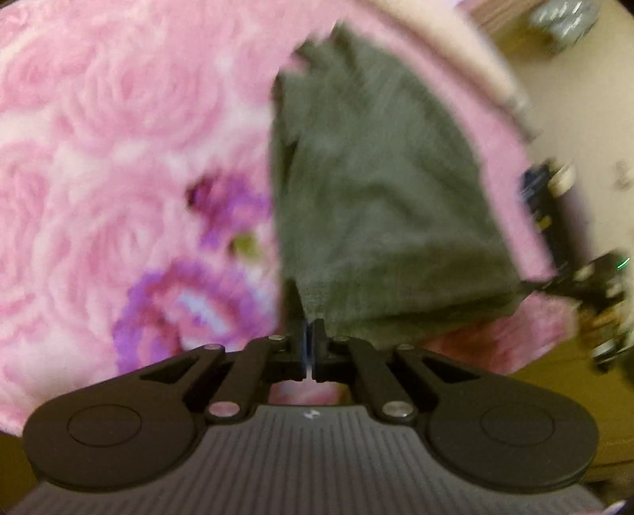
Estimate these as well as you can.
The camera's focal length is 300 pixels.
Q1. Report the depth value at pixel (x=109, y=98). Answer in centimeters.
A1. 15.9

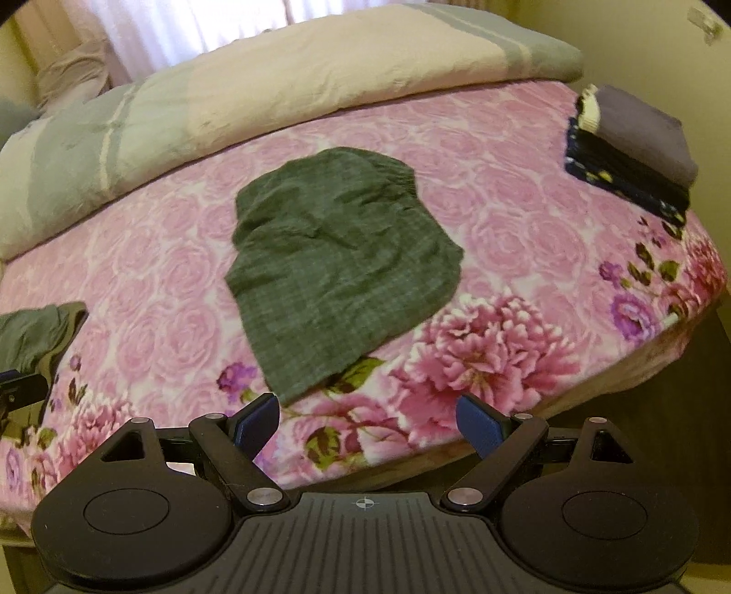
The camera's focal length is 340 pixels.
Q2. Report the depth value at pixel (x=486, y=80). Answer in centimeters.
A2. 75.6

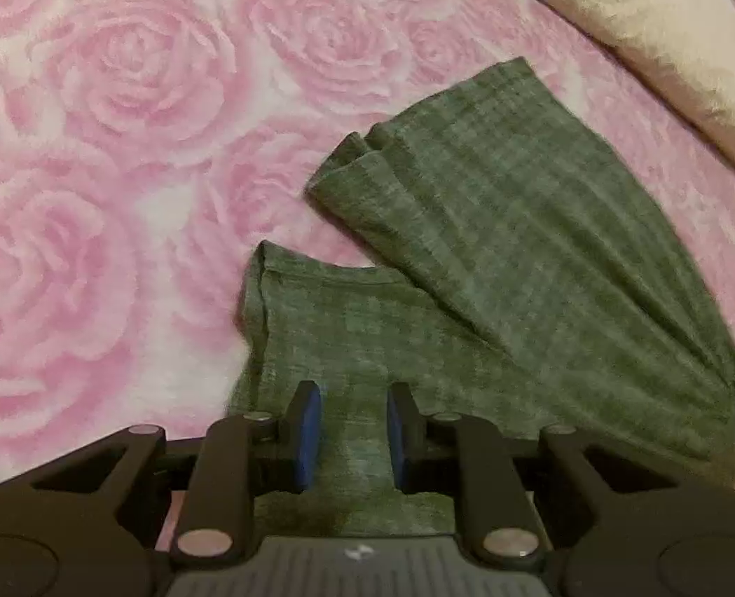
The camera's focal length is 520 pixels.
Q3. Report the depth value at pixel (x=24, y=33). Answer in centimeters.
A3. 20.7

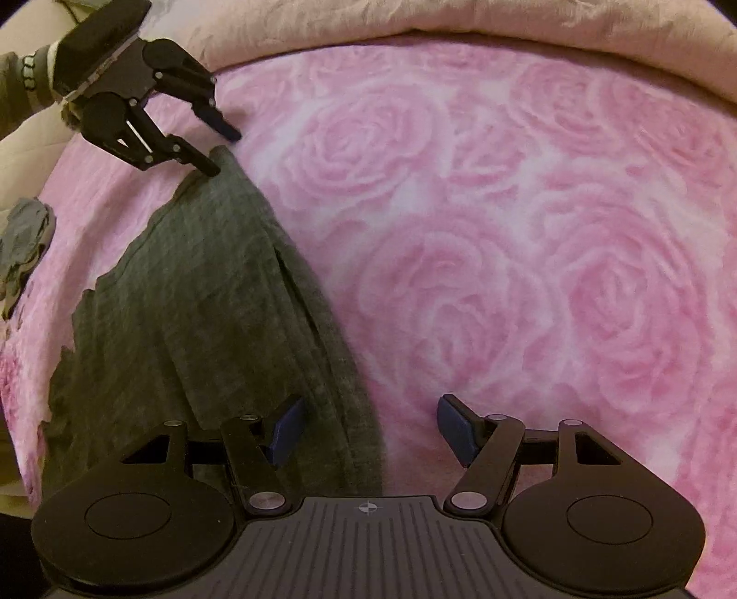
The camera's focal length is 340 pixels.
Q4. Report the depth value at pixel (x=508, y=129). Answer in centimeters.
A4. 18.9

